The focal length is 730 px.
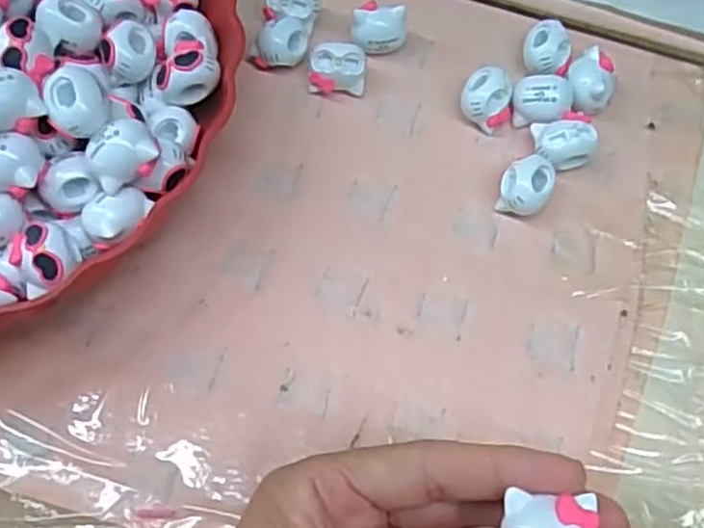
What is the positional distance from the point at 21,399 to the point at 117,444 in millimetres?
42

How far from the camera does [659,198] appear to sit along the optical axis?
315 millimetres

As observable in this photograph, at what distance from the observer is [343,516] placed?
213 millimetres

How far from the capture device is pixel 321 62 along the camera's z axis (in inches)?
12.83

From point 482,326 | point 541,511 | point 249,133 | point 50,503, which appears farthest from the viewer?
point 249,133

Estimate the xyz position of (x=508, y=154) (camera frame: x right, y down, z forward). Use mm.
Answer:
(70, -49, 326)

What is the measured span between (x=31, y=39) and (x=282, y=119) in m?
0.108

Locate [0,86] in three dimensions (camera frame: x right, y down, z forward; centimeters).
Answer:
(-12.2, -6.2, 25.2)

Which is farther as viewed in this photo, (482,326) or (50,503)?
(482,326)

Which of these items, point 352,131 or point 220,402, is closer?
point 220,402

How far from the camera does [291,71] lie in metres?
0.340

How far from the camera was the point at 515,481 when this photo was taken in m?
0.207

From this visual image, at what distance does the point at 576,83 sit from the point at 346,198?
11.5 centimetres

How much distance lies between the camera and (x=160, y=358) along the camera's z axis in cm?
28.2

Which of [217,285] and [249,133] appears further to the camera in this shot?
[249,133]

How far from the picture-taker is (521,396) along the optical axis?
0.277 meters

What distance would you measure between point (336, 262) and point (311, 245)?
1.3 centimetres

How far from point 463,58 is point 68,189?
7.48 inches

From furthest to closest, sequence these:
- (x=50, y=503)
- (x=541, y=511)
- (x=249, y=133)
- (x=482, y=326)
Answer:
(x=249, y=133)
(x=482, y=326)
(x=50, y=503)
(x=541, y=511)

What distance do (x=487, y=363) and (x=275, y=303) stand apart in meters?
0.087

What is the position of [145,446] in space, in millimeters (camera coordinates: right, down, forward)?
(-75, 67, 265)

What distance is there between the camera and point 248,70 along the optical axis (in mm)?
339

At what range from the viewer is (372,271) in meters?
0.300
